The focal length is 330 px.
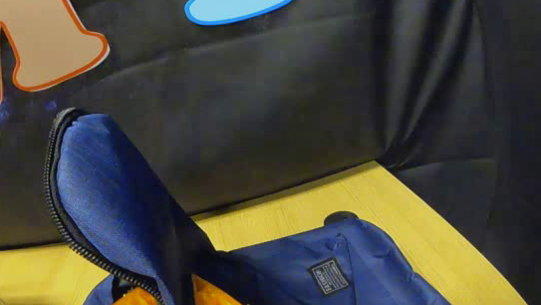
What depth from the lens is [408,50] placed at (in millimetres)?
488

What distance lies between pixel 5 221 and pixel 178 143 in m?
0.404

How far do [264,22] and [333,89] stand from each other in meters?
0.160

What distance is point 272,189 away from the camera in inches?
22.38

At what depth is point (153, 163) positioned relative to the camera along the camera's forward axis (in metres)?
0.467

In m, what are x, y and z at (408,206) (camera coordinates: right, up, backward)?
(0.229, -0.096, -0.478)

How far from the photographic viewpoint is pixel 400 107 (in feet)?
1.779

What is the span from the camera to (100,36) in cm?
34.4

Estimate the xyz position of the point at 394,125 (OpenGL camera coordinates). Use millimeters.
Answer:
(233, 55, -562)

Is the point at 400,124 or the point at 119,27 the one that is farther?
the point at 400,124

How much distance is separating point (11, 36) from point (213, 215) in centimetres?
46.7

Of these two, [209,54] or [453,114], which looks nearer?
[209,54]

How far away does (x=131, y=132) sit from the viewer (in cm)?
42.9

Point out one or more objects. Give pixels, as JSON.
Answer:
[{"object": "yellow table", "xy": [472, 278]}]

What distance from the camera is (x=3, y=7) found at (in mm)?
268

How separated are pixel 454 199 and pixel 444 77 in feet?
0.979

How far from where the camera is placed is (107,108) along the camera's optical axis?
397 millimetres
